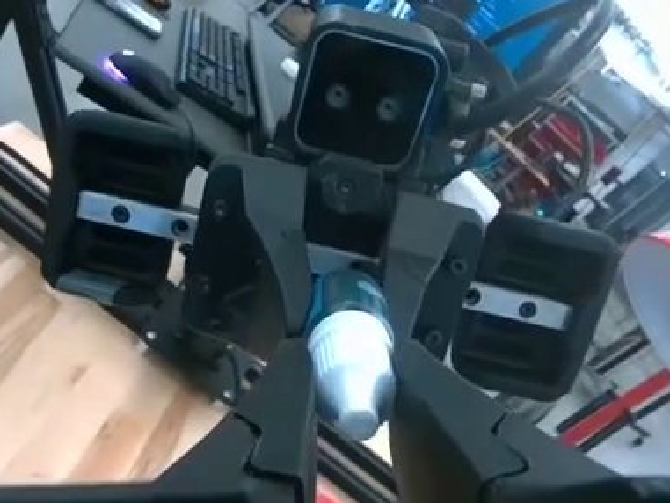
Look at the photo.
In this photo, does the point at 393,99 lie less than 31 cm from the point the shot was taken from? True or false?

true

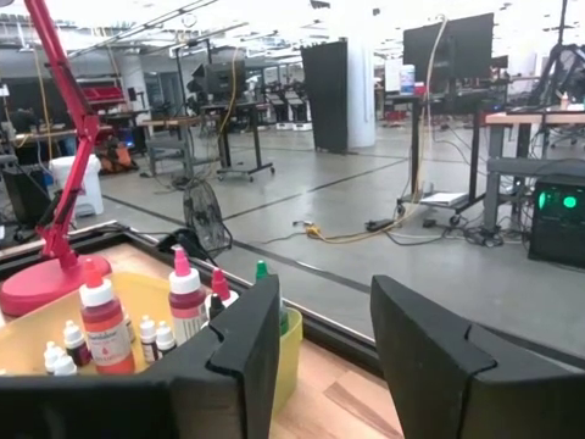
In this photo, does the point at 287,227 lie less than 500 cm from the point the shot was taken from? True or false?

true

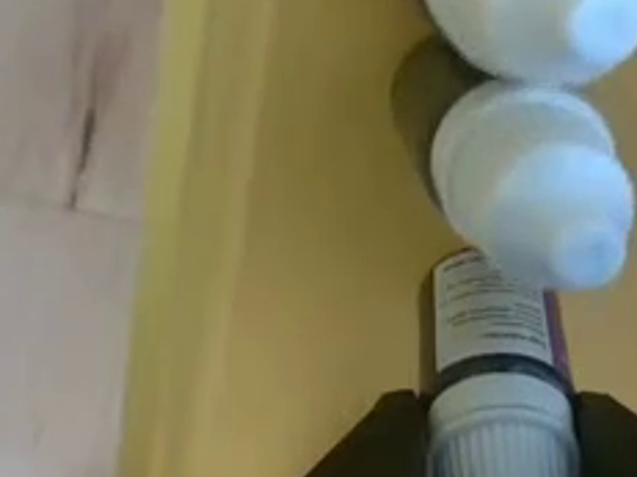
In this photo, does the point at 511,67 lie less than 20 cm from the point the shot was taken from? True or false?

true

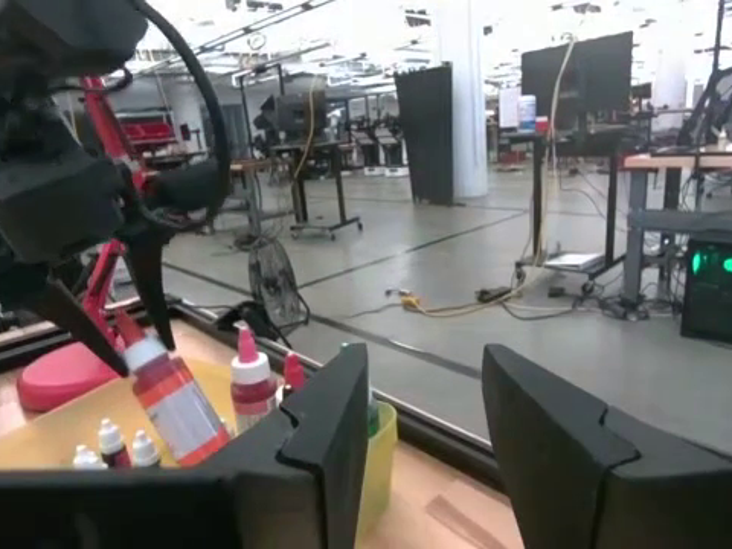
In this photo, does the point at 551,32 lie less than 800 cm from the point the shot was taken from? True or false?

true

